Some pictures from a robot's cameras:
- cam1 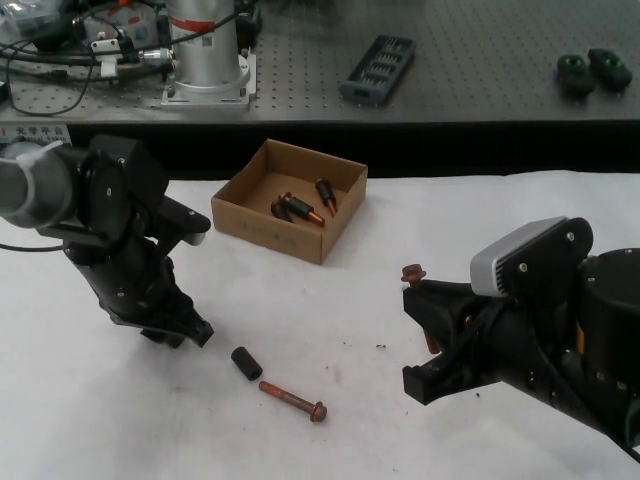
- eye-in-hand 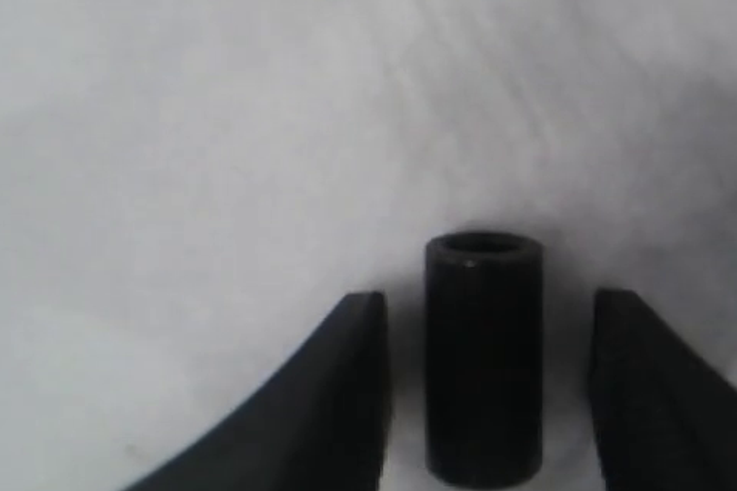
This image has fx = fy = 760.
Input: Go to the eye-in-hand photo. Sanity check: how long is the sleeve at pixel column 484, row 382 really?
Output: 3.8 centimetres
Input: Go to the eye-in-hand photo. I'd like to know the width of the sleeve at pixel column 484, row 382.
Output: 1.7 centimetres
